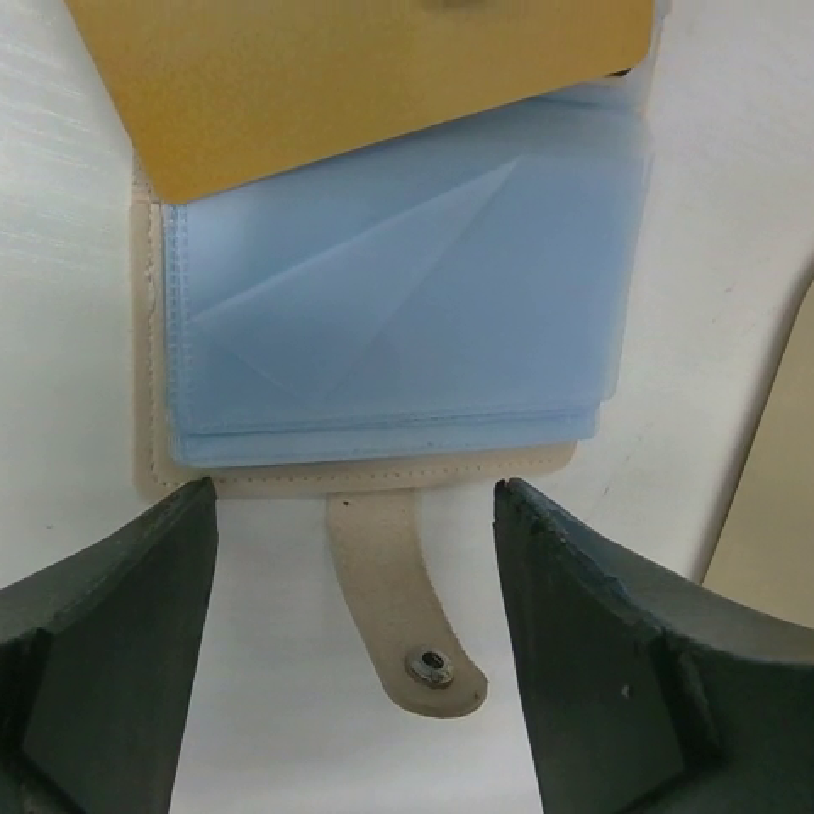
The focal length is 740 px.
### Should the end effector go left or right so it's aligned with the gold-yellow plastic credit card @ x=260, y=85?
Left

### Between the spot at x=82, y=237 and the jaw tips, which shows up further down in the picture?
The jaw tips

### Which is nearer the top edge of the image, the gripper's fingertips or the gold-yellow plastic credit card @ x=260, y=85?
The gold-yellow plastic credit card @ x=260, y=85

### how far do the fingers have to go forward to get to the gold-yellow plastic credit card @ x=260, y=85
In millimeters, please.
31mm

